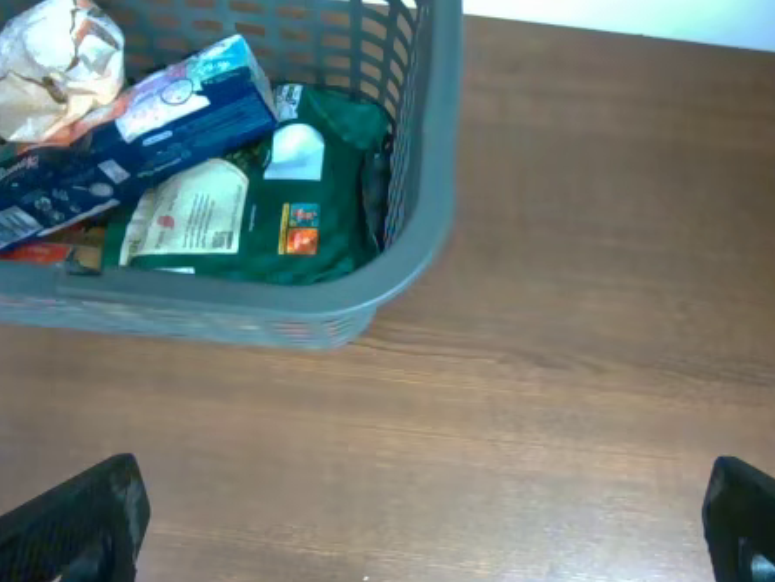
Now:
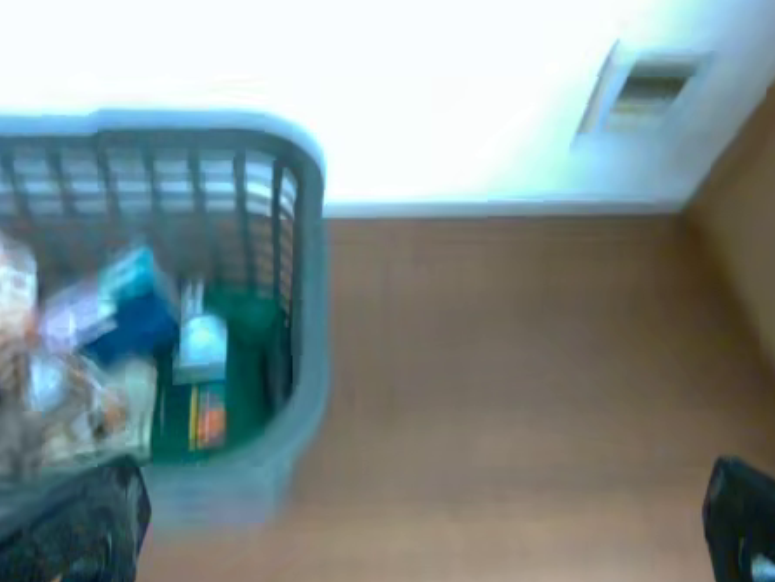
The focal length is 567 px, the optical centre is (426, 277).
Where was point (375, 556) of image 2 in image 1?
[451, 400]
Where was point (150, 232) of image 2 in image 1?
[250, 16]
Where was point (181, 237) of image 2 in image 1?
[281, 26]
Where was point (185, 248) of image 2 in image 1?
[286, 40]
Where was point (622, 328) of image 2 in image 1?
[764, 207]
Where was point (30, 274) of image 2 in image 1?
[117, 49]
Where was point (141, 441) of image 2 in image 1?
[230, 250]
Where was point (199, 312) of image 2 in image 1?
[294, 119]
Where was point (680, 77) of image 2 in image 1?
out of view
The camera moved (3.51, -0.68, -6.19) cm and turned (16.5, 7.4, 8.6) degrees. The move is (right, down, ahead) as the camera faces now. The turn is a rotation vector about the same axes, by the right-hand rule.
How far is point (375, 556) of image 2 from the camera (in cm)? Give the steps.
Same point in image 1: (451, 400)
Lens distortion: small
Without the rotation = (451, 400) rotated by (-16.5, -7.4, -8.6) degrees = (410, 587)
Shift in x = 410 − 375 = 35 px
Pixels from centre = 410 − 426 = -16 px
Depth = (focal length × move right − pixels from centre × move ahead) ÷ shift = (567 × 3.51 − (-16) × (-6.19)) ÷ 35 = (1990.17 − 99.04) ÷ 35 = 1891.13 ÷ 35 = 54.0 cm
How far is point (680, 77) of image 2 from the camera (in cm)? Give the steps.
Same point in image 1: out of view, so can't triangulate
Estimated depth ≈ 67.8 cm
